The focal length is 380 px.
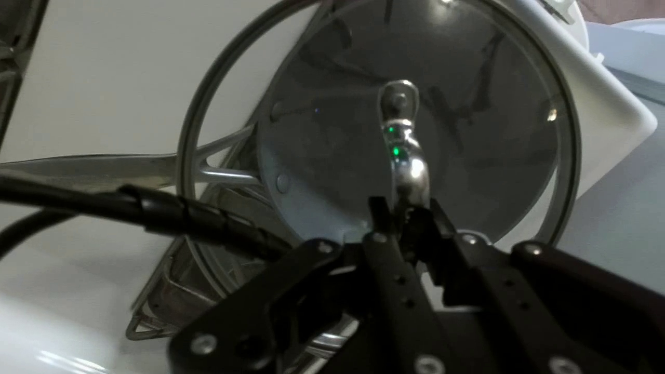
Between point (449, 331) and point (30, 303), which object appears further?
point (30, 303)

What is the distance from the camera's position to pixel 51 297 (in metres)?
0.43

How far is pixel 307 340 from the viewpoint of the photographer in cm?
11.5

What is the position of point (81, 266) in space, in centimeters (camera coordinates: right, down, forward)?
(-27.0, 8.4, 40.7)

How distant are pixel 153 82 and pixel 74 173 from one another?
0.12m

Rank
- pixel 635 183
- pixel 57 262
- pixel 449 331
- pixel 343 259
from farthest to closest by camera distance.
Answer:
1. pixel 57 262
2. pixel 635 183
3. pixel 343 259
4. pixel 449 331

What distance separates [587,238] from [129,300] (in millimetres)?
496

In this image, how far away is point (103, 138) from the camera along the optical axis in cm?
34.0

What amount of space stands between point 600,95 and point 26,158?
508 millimetres

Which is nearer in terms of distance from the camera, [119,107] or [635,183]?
[119,107]

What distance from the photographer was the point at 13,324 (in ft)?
1.41

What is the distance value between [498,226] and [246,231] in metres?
0.15

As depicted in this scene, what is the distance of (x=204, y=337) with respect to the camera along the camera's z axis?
84mm

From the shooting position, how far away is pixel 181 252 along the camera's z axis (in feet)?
1.30

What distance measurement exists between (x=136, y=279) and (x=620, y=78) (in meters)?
0.58

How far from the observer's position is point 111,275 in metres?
0.41

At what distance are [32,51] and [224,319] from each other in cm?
33.4

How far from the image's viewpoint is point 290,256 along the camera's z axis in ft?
0.39

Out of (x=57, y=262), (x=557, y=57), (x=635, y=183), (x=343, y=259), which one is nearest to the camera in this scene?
(x=343, y=259)

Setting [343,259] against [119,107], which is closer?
[343,259]

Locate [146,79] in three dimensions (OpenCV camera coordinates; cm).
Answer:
(-15.6, -9.0, 31.5)

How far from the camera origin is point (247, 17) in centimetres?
29.4

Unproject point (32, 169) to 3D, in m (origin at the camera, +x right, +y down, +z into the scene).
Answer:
(-0.178, -0.011, 0.224)
